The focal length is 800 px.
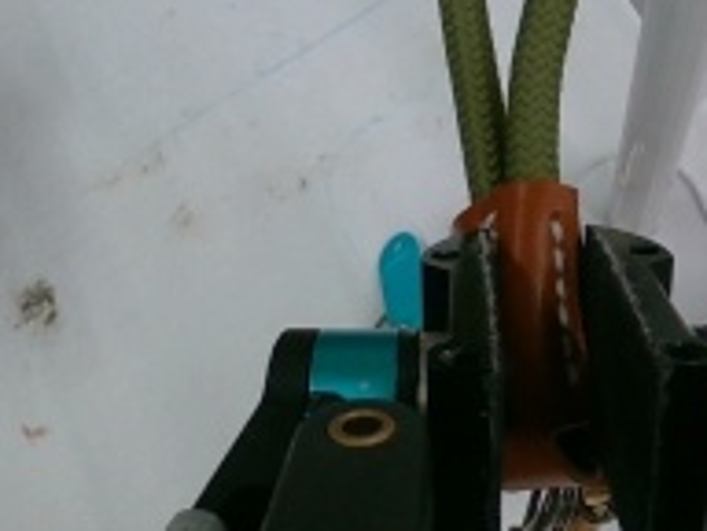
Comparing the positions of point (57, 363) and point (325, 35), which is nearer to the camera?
point (57, 363)

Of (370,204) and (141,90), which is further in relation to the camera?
(141,90)

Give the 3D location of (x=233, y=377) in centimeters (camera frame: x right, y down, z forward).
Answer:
(-4.7, 4.6, 33.5)

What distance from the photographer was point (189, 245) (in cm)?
36.1

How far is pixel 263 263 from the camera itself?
0.349 meters

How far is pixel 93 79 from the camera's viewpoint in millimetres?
404

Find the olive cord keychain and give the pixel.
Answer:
[524,271]

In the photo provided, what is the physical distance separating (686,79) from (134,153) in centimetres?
26.1

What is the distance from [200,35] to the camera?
39.9 cm

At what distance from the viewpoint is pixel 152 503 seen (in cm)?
32.5

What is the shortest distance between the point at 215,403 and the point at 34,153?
0.514ft

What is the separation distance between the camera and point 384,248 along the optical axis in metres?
0.335

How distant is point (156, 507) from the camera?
324mm

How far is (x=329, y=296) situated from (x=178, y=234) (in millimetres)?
77

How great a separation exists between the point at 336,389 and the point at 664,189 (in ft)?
0.691

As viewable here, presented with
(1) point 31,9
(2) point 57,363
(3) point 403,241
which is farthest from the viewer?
(1) point 31,9

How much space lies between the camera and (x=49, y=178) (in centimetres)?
38.9

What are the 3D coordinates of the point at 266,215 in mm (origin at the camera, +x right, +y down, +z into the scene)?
(-36, -22, 357)
